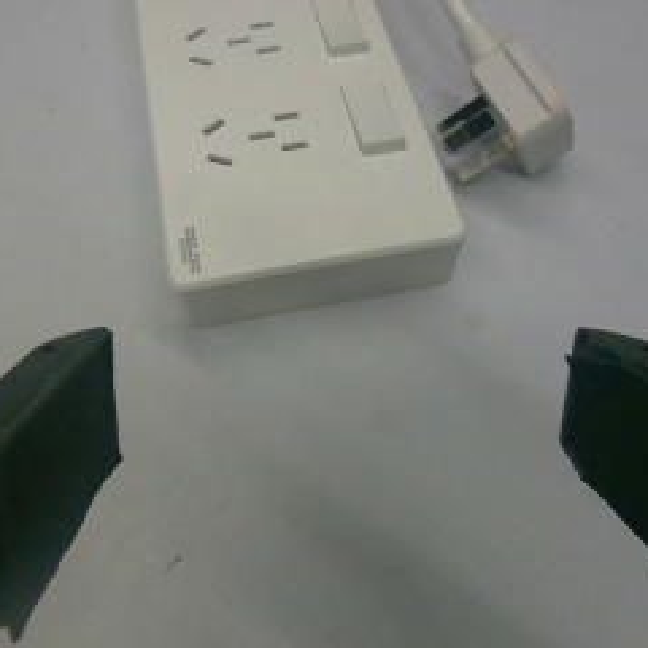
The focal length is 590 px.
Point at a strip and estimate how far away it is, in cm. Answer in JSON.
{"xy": [295, 163], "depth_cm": 17.8}
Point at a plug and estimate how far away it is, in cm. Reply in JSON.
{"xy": [511, 122], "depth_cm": 17.8}
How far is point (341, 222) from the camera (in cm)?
16.8
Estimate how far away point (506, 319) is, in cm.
18.1
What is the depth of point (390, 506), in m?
0.158
